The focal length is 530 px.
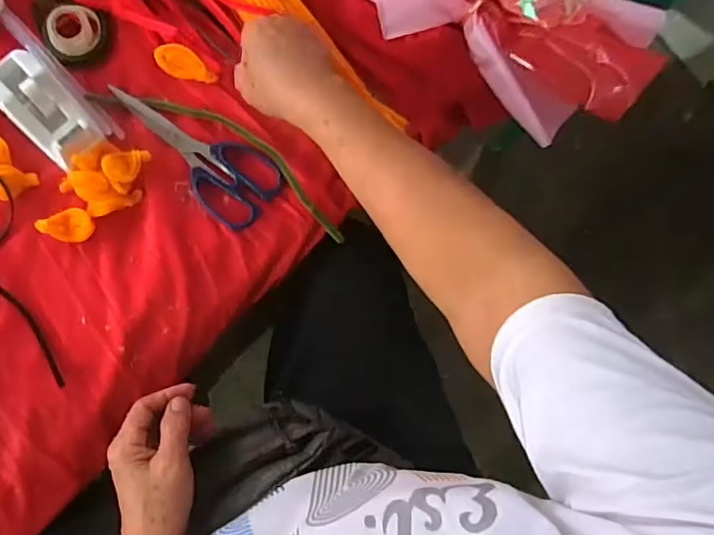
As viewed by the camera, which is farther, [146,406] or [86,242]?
[86,242]

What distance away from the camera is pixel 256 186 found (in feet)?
1.602

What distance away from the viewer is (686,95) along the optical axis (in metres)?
1.237

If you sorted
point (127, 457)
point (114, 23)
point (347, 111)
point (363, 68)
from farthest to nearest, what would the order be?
point (363, 68)
point (114, 23)
point (347, 111)
point (127, 457)

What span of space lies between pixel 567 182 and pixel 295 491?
4.074 feet

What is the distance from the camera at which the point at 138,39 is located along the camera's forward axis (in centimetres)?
47.8

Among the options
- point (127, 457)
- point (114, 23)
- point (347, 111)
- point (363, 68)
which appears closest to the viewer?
point (127, 457)

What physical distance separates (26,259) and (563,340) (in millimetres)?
423

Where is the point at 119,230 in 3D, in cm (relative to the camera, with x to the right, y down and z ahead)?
(-21.4, -3.4, 45.2)

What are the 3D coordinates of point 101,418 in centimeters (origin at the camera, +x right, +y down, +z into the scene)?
(-22.8, 13.4, 42.9)

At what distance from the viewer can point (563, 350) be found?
30.0 centimetres

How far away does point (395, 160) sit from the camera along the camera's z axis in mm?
394

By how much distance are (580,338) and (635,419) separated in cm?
5.4

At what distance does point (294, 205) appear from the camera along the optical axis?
497 millimetres

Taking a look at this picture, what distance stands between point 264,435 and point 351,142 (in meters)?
0.238

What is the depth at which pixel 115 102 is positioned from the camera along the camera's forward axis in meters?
0.465

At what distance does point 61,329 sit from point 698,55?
4.122ft

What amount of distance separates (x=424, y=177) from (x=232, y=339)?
631 millimetres

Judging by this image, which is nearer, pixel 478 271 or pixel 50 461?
pixel 478 271

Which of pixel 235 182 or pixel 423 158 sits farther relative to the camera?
pixel 235 182

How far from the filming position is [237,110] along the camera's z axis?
0.498 meters

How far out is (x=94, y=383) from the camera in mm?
429

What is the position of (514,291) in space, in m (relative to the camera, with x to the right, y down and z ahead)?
(0.095, 0.017, 0.354)
